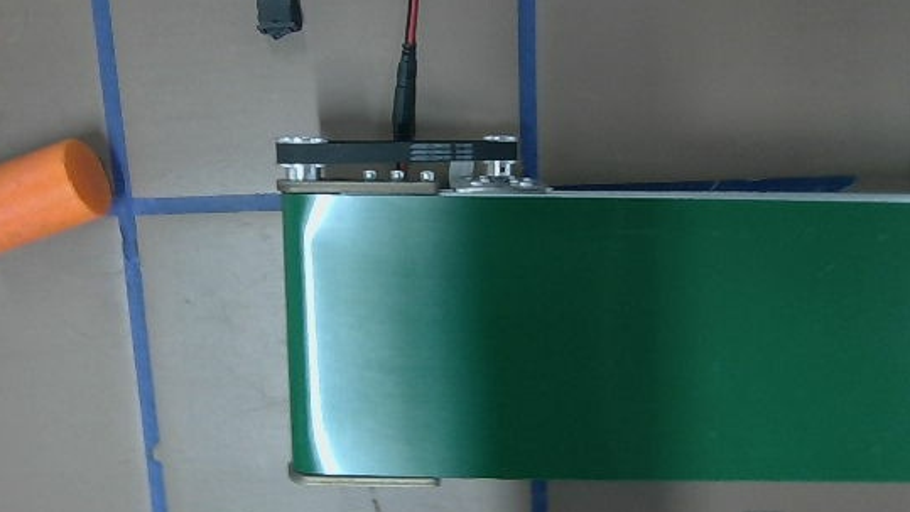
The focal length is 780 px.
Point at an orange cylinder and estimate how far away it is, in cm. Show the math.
Position in the image: (41, 193)
Edges: (7, 163), (36, 241)
Span in pixels = √((36 - 7)² + (241 - 163)²) = 83 px
Real span ≈ 4.5 cm
Distance = focal length × real span / span in pixels = 780 × 4.5 / 83 = 42.3 cm
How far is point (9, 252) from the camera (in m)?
0.472
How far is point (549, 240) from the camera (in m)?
0.387
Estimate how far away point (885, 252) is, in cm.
38.3
